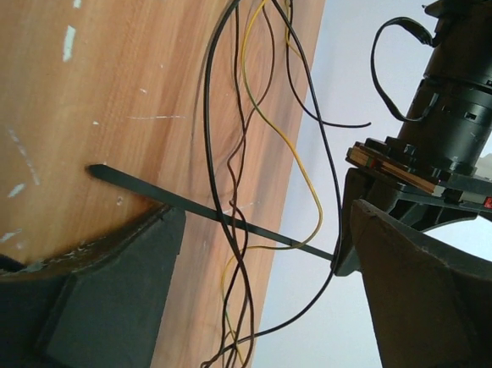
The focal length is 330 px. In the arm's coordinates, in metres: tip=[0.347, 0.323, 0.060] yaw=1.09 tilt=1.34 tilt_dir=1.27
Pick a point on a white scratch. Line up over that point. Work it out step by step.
White scratch: pixel (21, 148)
Where the gripper would land: (174, 191)
Error right in the image ~ -0.053 m
Error up in the image ~ 0.064 m
Image right, in the arm's axes = (cos(yaw), sin(yaw)) = (cos(1.09), sin(1.09)) = (0.462, 0.887)
Image up, in the arm's axes = (-sin(yaw), cos(yaw)) = (-0.887, 0.462)
Move = error right * image right + error up * image up = -0.053 * (0.462, 0.887) + 0.064 * (-0.887, 0.462) = (-0.081, -0.017) m
New position = tip + move = (0.347, 0.323) + (-0.081, -0.017) = (0.266, 0.306) m
Distance to move = sqrt((-0.081)**2 + (-0.017)**2) = 0.083 m
Already lined up (within 0.02 m)? 0.083 >= 0.02, so no
